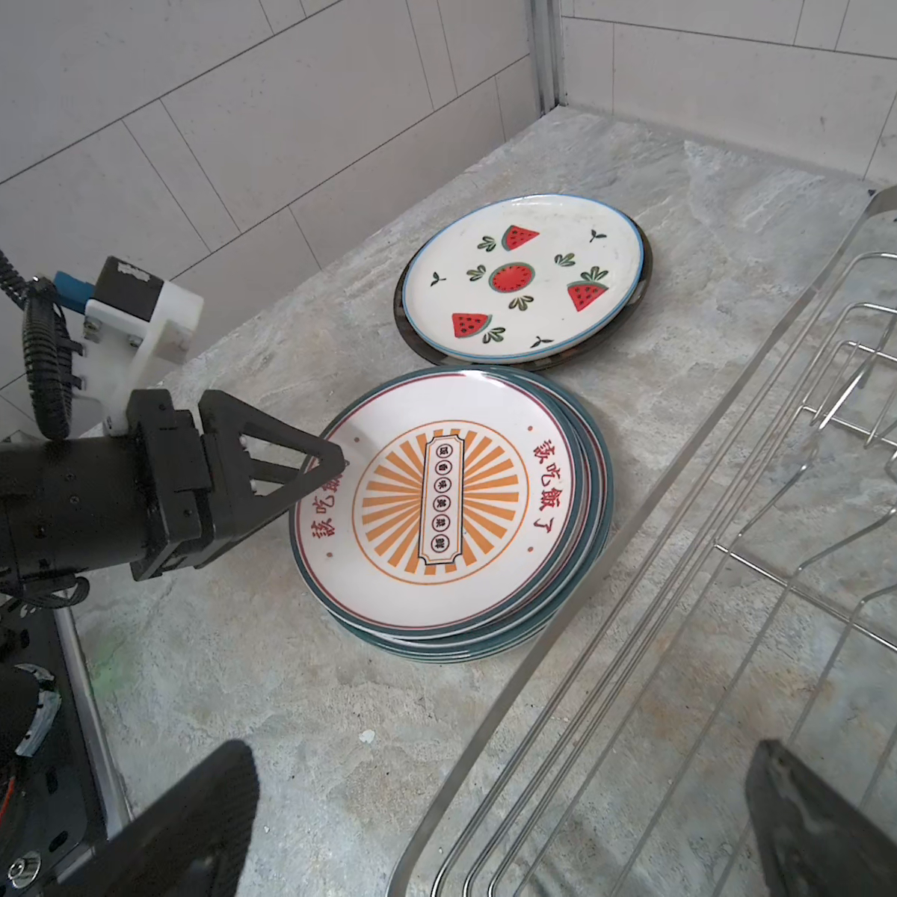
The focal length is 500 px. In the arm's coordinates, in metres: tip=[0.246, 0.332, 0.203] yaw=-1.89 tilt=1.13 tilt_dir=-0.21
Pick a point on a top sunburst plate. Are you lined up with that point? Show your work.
Top sunburst plate: pixel (457, 513)
Going straight down, the gripper lands at: (564, 845)
Offset right in the image ≈ -0.049 m
Offset up in the image ≈ 0.161 m
Image right, in the arm's axes = (cos(yaw), sin(yaw)) = (cos(-1.89), sin(-1.89)) = (-0.314, -0.949)
Image up, in the arm's axes = (-sin(yaw), cos(yaw)) = (0.949, -0.314)
Move = offset right · image right + offset up · image up = -0.049 · (-0.314, -0.949) + 0.161 · (0.949, -0.314) = (0.168, -0.004) m
New position = tip + move = (0.246, 0.332) + (0.168, -0.004) = (0.414, 0.328) m
Distance to move = √(0.168² + (-0.004)²) = 0.168 m
Lined up (within 0.02 m)? 0.168 ≥ 0.02, so no
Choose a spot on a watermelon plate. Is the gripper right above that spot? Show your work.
Watermelon plate: pixel (522, 279)
Going straight down, the gripper lands at: (564, 845)
Offset right in the image ≈ 0.003 m
Offset up in the image ≈ 0.382 m
Image right, in the arm's axes = (cos(yaw), sin(yaw)) = (cos(-1.89), sin(-1.89)) = (-0.314, -0.949)
Image up, in the arm's axes = (-sin(yaw), cos(yaw)) = (0.949, -0.314)
Move = offset right · image right + offset up · image up = 0.003 · (-0.314, -0.949) + 0.382 · (0.949, -0.314) = (0.362, -0.123) m
New position = tip + move = (0.246, 0.332) + (0.362, -0.123) = (0.608, 0.209) m
Distance to move = √(0.362² + (-0.123)²) = 0.382 m
Lined up (within 0.02 m)? 0.382 ≥ 0.02, so no
